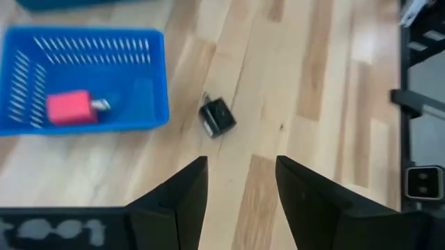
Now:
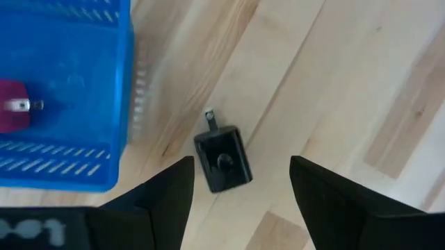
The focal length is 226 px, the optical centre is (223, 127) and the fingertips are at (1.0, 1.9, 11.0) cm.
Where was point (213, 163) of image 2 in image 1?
[213, 115]
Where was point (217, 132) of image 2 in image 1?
[212, 101]
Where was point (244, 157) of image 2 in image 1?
[230, 111]
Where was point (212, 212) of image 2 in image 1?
[219, 158]
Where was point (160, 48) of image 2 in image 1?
[170, 73]
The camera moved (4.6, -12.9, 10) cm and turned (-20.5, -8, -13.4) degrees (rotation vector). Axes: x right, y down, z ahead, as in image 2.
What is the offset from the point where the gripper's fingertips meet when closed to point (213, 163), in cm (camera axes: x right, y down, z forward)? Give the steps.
Match in image 1: (213, 115)
Lens distortion: small
With the camera's turn undone = (213, 115) rotated by (20.5, 8, 13.4) degrees = (259, 31)
Shift in y = 31 - 163 = -132 px
Pixels from centre = 31 - 127 = -96 px
Depth = (focal length * move down - pixels from centre * move ahead) / shift = (226 * (-12.9) - (-96) * 10) / (-132) = (-2915.4 - (-960)) / (-132) = -1955.4 / (-132) = 14.8 cm
Right of the camera = (x - centre x) * depth / focal length = (213 - 223) * 14.8 / 226 = -0.7 cm
Down from the camera = (y - centre y) * depth / focal length = (163 - 127) * 14.8 / 226 = 2.4 cm
Offset = (right, down, depth) - fingertips = (-0.7, 2.4, 14.8) - (1.0, 1.9, 11.0) = (-1.7, 0.5, 3.8) cm
Would closing now pinch that exact spot? no
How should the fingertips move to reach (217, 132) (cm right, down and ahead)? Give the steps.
Match in image 1: (212, 101)
Lens distortion: small
With the camera's turn undone = (212, 101) rotated by (20.5, 8, 13.4) degrees = (262, 14)
Shift in y = 14 - 132 = -118 px
Pixels from centre = 14 - 127 = -113 px
Depth = (focal length * move down - pixels from centre * move ahead) / shift = (226 * (-12.9) - (-113) * 10) / (-118) = (-2915.4 - (-1130)) / (-118) = -1785.4 / (-118) = 15.1 cm
Right of the camera = (x - centre x) * depth / focal length = (217 - 223) * 15.1 / 226 = -0.4 cm
Down from the camera = (y - centre y) * depth / focal length = (132 - 127) * 15.1 / 226 = 0.3 cm
Offset = (right, down, depth) - fingertips = (-0.4, 0.3, 15.1) - (1.0, 1.9, 11.0) = (-1.4, -1.6, 4.1) cm
Would closing now pinch that exact spot? no
